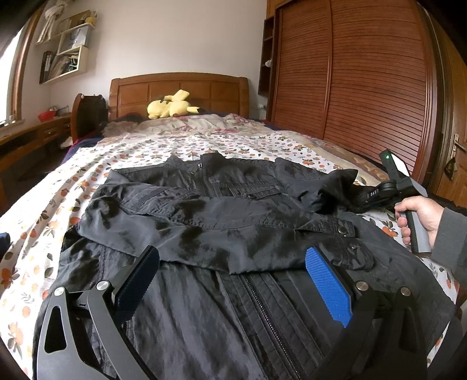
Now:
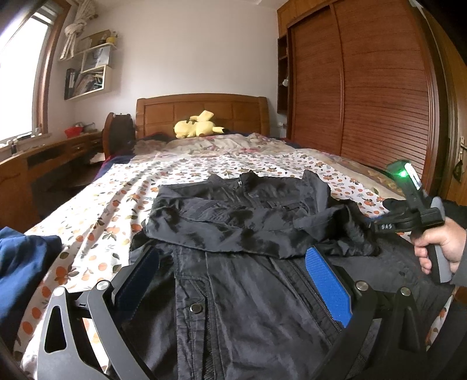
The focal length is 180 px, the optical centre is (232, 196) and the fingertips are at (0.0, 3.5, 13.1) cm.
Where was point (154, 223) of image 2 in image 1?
[88, 217]
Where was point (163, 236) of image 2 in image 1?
[92, 234]
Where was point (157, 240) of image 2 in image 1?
[86, 238]
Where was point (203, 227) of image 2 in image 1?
[141, 223]
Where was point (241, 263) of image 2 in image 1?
[175, 278]
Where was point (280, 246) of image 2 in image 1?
[232, 255]
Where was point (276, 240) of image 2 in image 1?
[227, 245]
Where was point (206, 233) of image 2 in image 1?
[141, 232]
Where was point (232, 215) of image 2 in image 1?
[178, 207]
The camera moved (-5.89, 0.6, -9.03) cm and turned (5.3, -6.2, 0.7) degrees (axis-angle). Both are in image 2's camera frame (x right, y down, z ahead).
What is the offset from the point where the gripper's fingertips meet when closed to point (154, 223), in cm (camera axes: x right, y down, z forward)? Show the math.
In image 1: (88, 217)
Lens distortion: too large to triangulate
Estimated depth ~ 34.5 cm
Right of the camera ~ -16.1 cm
Down from the camera ~ 5.6 cm
Offset = (right, down, depth) - fingertips = (-16.1, 5.6, 34.5) - (0.0, 3.5, 13.1) = (-16.1, 2.1, 21.4) cm
Between the fingers? no
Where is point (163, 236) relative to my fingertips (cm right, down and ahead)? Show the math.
In image 1: (92, 234)
Lens distortion: too large to triangulate
Estimated depth ~ 31.8 cm
Right of the camera ~ -13.1 cm
Down from the camera ~ 7.6 cm
Offset = (right, down, depth) - fingertips = (-13.1, 7.6, 31.8) - (0.0, 3.5, 13.1) = (-13.1, 4.1, 18.7) cm
Between the fingers? no
